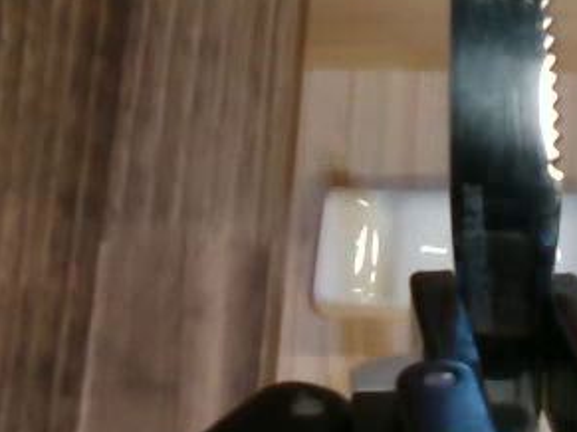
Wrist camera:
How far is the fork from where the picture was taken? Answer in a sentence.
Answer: I don't see any fork in this image.
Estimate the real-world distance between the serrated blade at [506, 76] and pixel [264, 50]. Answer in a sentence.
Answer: I'd say 175 mm.
